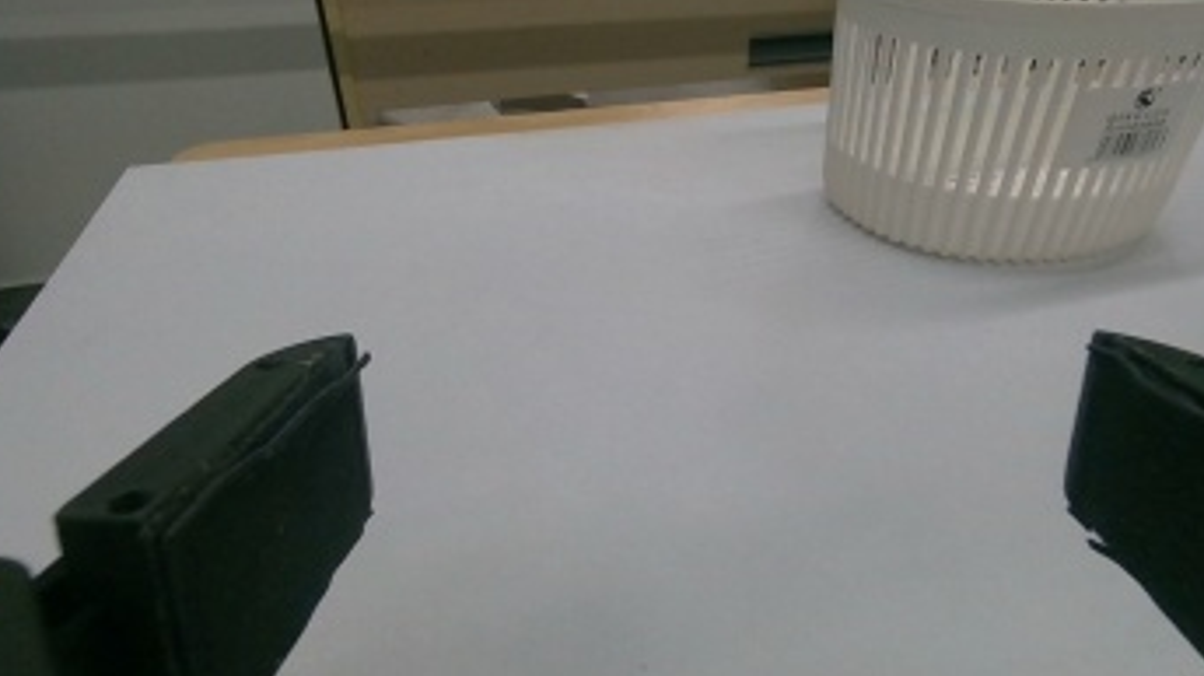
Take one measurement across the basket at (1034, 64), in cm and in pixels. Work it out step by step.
True span ~ 14.4 cm
Opposite edges: (837, 13), (1185, 153)
Apparent span = sqrt((1185 - 837)**2 + (153 - 13)**2) = 375 px
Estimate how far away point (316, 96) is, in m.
1.329
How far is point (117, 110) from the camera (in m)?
1.251
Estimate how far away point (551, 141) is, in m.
0.425
